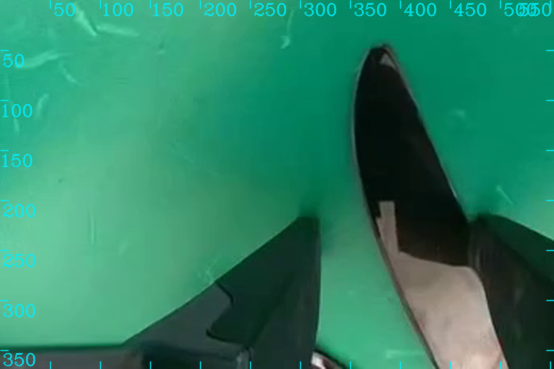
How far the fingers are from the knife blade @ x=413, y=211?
From the fingertips, the distance to the knife blade @ x=413, y=211 comes to 1.1 centimeters.
